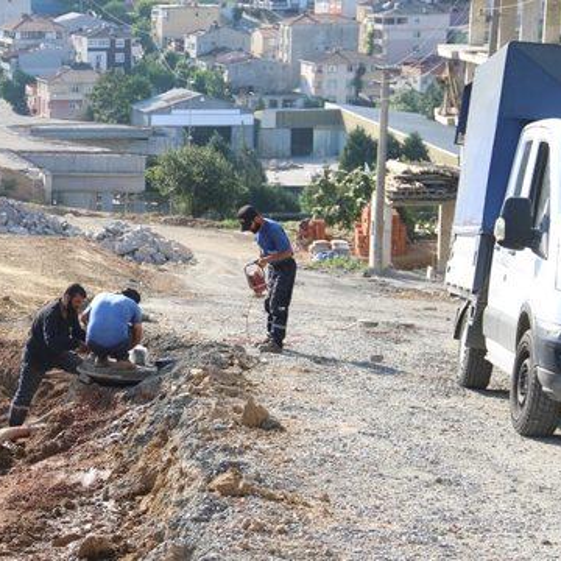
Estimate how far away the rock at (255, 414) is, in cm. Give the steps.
Opposite edges: (253, 398), (253, 427)
True span ≈ 21.7 cm
Span in pixels = 427 − 398 = 29 px
Focal length ≈ 1650 px
Distance = focal length × true span ÷ span in pixels = 1650 × 21.7 ÷ 29 = 1234.7 cm
